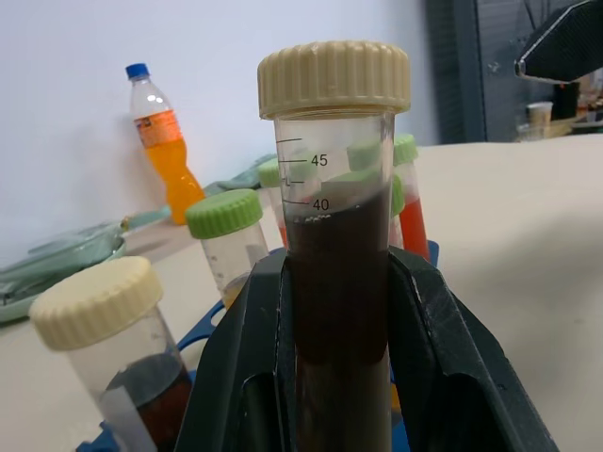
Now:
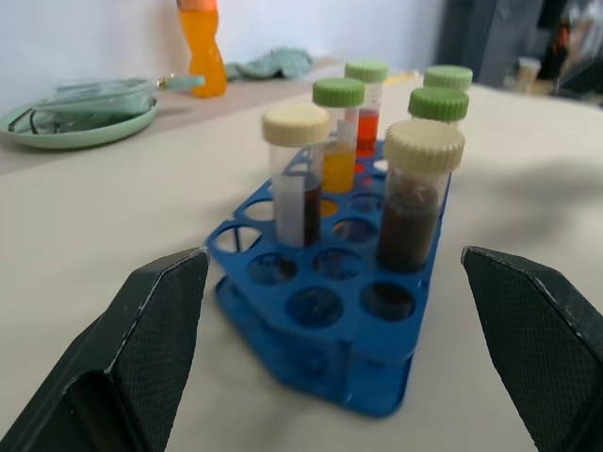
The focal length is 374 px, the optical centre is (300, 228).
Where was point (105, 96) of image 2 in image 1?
[54, 253]
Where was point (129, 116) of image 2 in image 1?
[84, 267]
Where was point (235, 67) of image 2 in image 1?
[217, 185]
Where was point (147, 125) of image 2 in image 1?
hidden
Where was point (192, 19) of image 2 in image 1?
[157, 151]
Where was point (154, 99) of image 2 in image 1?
[120, 241]
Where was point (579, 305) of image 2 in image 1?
on the gripper
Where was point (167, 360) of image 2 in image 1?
on the gripper
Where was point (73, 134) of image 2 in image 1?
[20, 303]
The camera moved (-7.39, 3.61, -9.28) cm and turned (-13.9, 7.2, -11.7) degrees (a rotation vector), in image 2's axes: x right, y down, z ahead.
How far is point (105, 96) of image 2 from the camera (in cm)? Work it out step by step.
Match in image 1: (54, 253)
Lens distortion: small
With the camera's turn undone = (54, 253) rotated by (13.9, -7.2, 11.7) degrees = (-19, 97)
Parallax in x = -19 − 105 = -124 px
Pixels from centre = -19 − 300 = -319 px
Depth = (focal length × move right − pixels from centre × move ahead) ÷ parallax = (374 × (-7.39) − (-319) × (-9.28)) ÷ (-124) = (-2763.86 − 2960.32) ÷ (-124) = -5724.18 ÷ (-124) = 46.2 cm
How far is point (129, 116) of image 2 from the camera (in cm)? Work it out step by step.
Match in image 1: (84, 267)
Lens distortion: small
With the camera's turn undone = (84, 267) rotated by (13.9, -7.2, 11.7) degrees = (17, 121)
Parallax in x = 17 − 129 = -112 px
Pixels from centre = 17 − 300 = -283 px
Depth = (focal length × move right − pixels from centre × move ahead) ÷ parallax = (374 × (-7.39) − (-283) × (-9.28)) ÷ (-112) = (-2763.86 − 2626.24) ÷ (-112) = -5390.1 ÷ (-112) = 48.1 cm
